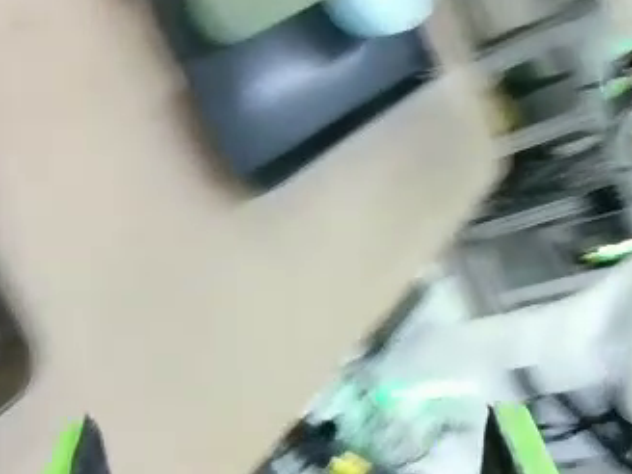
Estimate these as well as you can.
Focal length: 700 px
Looking through the camera, the spot at (501, 193) is about 2.43 m away.
Along the camera's viewing axis, the spot at (573, 43) is 2.02 m out.
Checking the spot at (451, 99) against the spot at (590, 114), the one with less depth is the spot at (451, 99).
Comparing how far the spot at (501, 419) and the spot at (561, 239) are from the camera, the nearer is the spot at (501, 419).
Seen from the camera, the spot at (471, 428) lies at a depth of 0.87 m.
The actual distance between the spot at (471, 428) and the spot at (501, 193) is close to 1.68 m.
Measured in 3D, the distance from the spot at (451, 99) to the spot at (573, 43) is 1.38 m.
